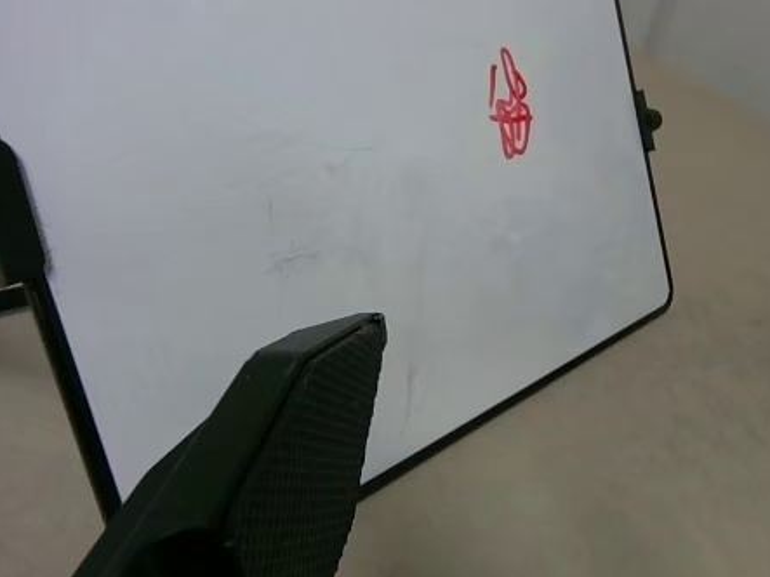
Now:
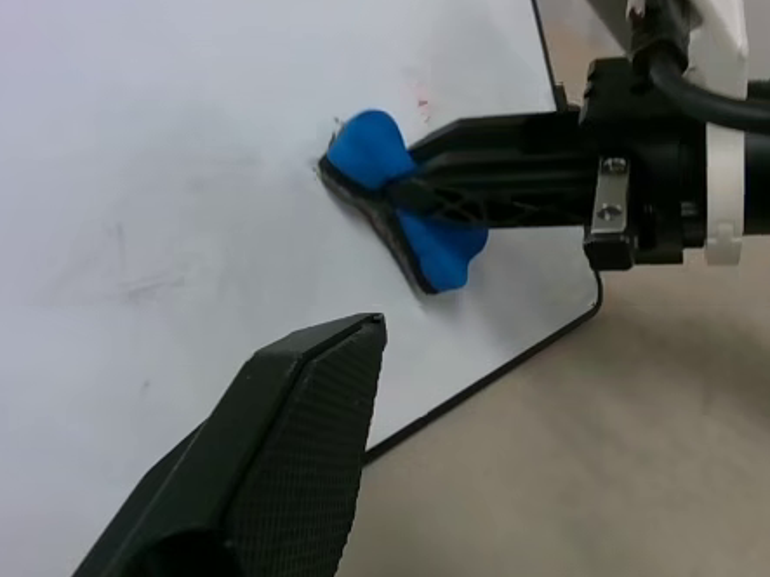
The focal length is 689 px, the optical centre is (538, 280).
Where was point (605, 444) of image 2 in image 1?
[679, 419]
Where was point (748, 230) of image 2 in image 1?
moved
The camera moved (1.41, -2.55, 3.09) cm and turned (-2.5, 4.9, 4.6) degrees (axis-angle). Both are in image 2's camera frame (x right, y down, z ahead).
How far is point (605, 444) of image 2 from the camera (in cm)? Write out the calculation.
Match in image 1: (679, 419)
Lens distortion: small
Corrected for the turn = (679, 419) rotated by (2.5, -4.9, -4.6) degrees = (627, 377)
Shift in y = 377 - 444 = -67 px
Pixels from centre = 377 - 280 = 97 px
Depth = (focal length · move down - pixels from centre · move ahead) / shift = (689 · (-2.55) - 97 · 3.09) / (-67) = (-1756.95 - 299.73) / (-67) = -2056.68 / (-67) = 30.7 cm
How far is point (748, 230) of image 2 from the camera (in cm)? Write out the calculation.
Match in image 1: it moved, so can't triangulate
Estimated depth ≈ 21.5 cm
